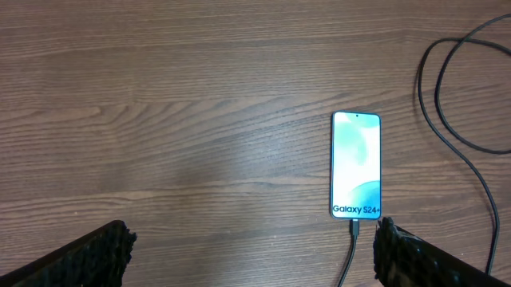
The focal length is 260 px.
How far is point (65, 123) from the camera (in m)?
0.362
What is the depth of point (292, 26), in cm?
41.1
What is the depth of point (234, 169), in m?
0.375
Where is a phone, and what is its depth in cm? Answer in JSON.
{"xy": [355, 195], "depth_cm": 37.7}
